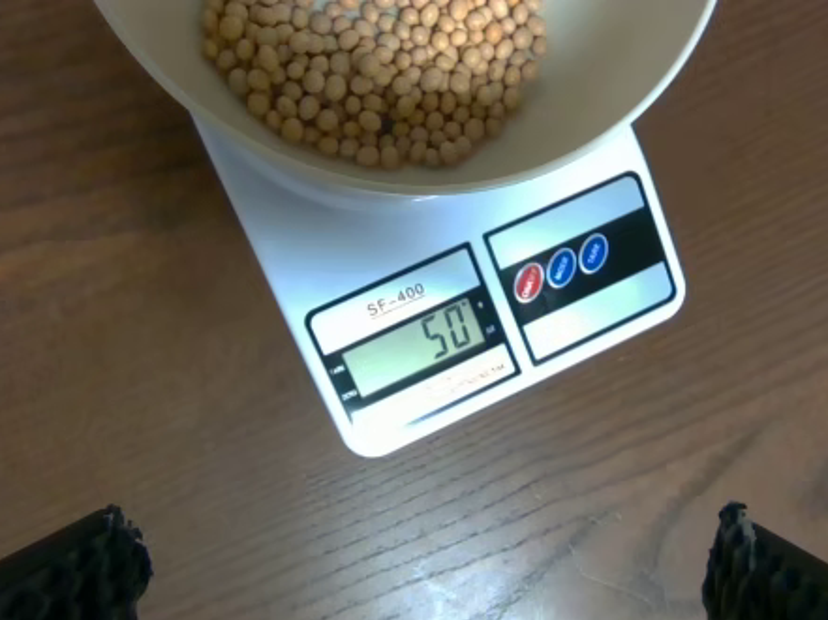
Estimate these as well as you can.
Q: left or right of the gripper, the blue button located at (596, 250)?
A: right
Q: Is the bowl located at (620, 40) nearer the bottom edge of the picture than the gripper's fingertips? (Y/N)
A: N
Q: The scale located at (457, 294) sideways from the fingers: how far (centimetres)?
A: 1.1 cm right
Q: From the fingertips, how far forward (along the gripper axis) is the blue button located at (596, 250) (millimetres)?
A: about 160 mm
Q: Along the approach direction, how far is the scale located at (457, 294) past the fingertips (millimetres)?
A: about 145 mm
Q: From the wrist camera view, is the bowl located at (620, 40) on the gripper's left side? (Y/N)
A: N
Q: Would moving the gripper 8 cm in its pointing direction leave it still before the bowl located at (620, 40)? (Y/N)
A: Y
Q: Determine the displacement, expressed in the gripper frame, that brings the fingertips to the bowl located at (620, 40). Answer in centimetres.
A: 5.8 cm right, 7.3 cm up, 13.4 cm forward
